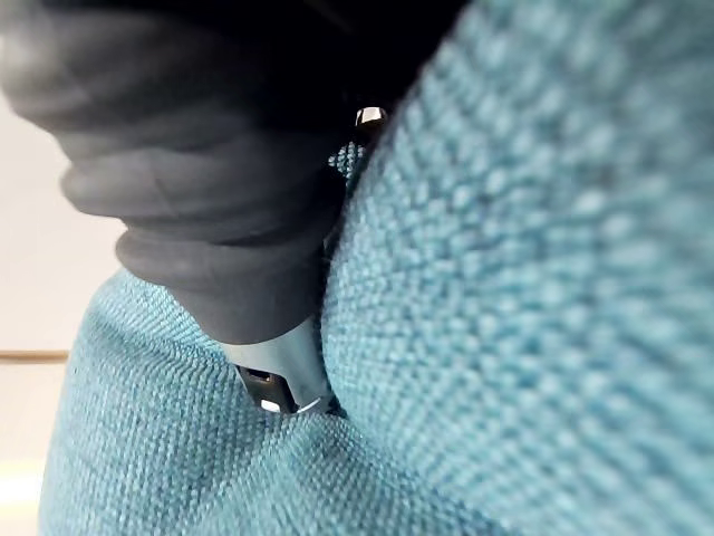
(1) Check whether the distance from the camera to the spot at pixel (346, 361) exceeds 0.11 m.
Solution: no
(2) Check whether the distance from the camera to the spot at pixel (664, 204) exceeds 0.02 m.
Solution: yes
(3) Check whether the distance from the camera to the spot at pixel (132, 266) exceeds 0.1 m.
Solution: no
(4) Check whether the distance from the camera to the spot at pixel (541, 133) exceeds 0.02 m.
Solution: yes
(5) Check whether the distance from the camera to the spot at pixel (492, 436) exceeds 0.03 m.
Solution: yes
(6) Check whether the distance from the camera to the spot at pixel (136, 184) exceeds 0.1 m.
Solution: no
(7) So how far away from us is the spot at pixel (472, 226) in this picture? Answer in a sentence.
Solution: The distance between the lens and the spot at pixel (472, 226) is 0.040 m.
